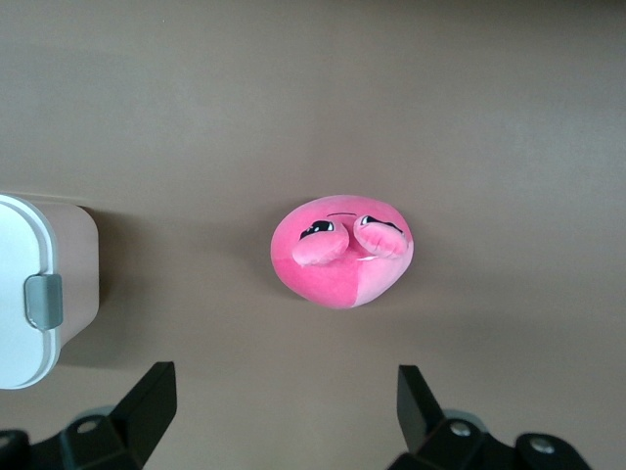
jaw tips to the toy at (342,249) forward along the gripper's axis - 224 mm
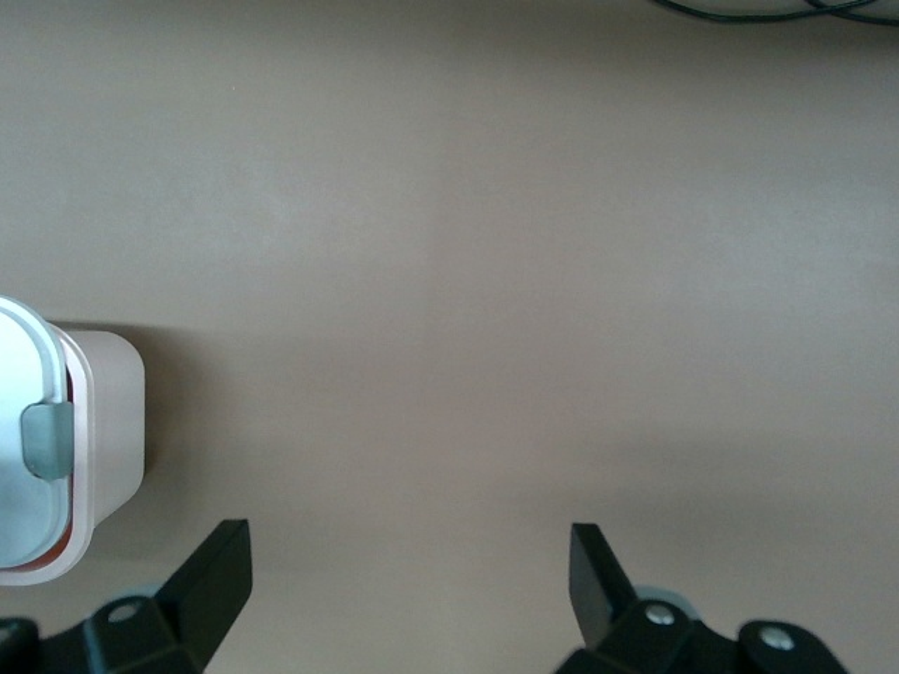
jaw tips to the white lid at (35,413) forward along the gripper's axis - 263 mm
